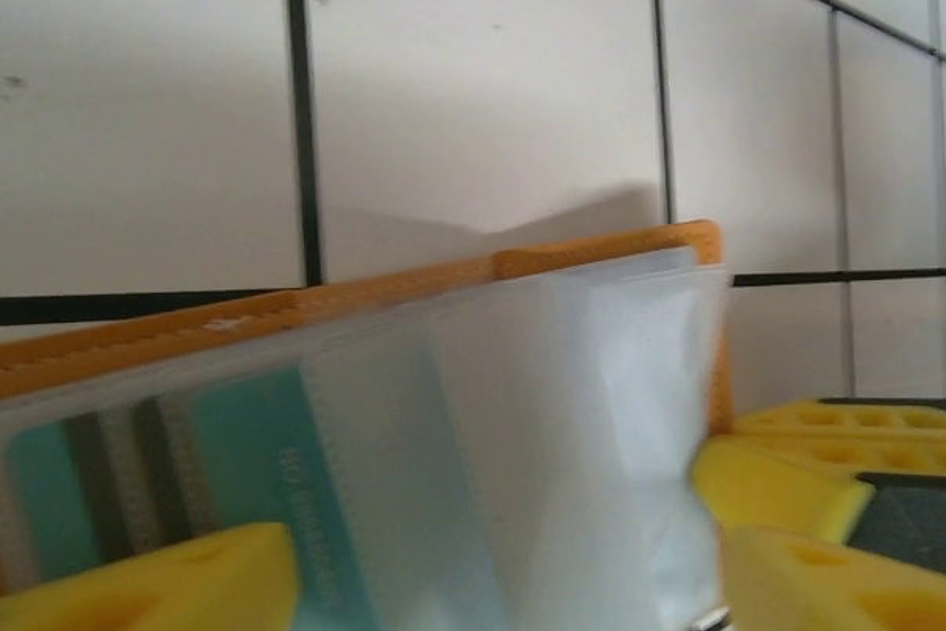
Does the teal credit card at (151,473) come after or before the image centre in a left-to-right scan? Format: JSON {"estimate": "before"}
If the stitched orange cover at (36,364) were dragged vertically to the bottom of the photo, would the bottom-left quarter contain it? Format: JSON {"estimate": "yes"}
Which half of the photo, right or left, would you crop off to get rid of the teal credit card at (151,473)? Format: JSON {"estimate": "left"}
